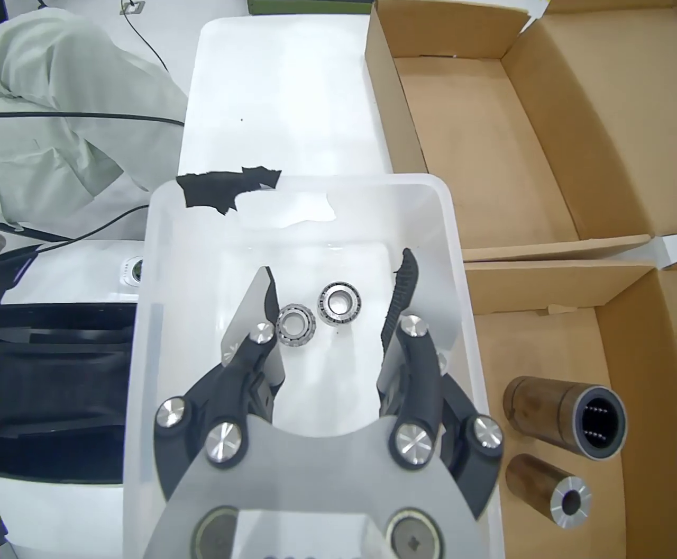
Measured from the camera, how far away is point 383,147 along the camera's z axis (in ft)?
0.936

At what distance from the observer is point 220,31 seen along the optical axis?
1.082 ft

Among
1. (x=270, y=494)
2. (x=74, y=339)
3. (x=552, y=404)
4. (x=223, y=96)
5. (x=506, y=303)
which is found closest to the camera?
(x=270, y=494)

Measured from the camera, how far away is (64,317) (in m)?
0.470

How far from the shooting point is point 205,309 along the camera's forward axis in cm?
22.9

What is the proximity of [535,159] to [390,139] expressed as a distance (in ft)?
0.598

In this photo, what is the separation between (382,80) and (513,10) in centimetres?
19.8

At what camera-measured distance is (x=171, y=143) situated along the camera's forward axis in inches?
16.56

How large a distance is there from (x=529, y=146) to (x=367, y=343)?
1.002 feet

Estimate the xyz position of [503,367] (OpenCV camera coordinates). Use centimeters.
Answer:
(15.8, 9.1, 22.0)

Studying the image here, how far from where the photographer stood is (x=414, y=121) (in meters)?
0.292

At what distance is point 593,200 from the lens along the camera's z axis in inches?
9.40

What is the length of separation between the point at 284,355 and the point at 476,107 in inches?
14.41

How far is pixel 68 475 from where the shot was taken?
363 mm

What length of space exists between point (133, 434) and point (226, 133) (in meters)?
0.290

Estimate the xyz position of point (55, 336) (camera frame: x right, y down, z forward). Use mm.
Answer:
(-577, 145, 493)

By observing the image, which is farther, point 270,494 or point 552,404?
point 552,404

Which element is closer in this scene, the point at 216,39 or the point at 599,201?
the point at 599,201

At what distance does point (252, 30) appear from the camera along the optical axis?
1.089ft

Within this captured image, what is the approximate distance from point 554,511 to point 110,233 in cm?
114.6

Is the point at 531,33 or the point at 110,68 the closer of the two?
the point at 531,33

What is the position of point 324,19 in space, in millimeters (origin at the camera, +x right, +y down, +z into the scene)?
(-7, -357, 343)

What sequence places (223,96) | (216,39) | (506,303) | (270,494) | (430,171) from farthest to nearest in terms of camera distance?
(216,39) → (223,96) → (430,171) → (506,303) → (270,494)
